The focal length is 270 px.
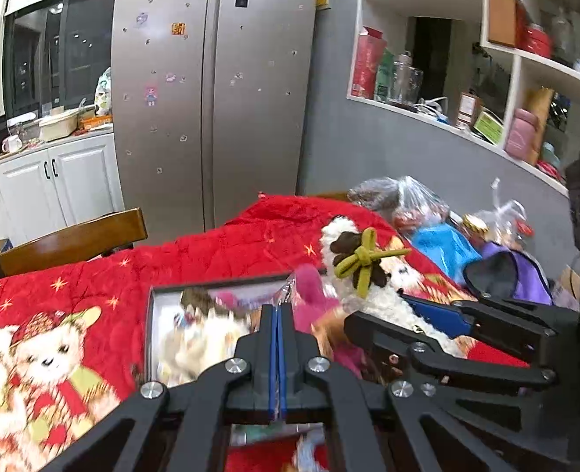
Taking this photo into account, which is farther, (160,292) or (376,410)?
(160,292)

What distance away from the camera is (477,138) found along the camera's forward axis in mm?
600

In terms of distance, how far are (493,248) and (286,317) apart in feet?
1.685

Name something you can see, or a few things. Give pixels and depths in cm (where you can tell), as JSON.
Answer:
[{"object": "purple pouch", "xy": [511, 271]}, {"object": "blue pack", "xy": [443, 245], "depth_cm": 46.4}, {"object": "tray", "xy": [153, 321], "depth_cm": 28.8}]

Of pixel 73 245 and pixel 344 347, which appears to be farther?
pixel 73 245

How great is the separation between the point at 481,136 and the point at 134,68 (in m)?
1.230

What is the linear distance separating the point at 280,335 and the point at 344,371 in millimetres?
32

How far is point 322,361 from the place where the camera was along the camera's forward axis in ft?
0.261

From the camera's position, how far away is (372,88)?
943mm

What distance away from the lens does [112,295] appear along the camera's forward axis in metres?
0.334

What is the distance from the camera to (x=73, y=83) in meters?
1.154

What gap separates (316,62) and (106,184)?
1342mm

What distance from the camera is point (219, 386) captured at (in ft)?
0.217

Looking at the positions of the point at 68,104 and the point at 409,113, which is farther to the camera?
the point at 68,104

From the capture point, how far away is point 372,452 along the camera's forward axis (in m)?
0.043

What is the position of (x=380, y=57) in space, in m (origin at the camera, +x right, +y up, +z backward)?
(0.375, 0.715, -0.870)

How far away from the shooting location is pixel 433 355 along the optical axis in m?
0.095

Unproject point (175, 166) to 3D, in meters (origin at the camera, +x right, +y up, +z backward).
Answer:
(-0.505, 0.310, -1.094)
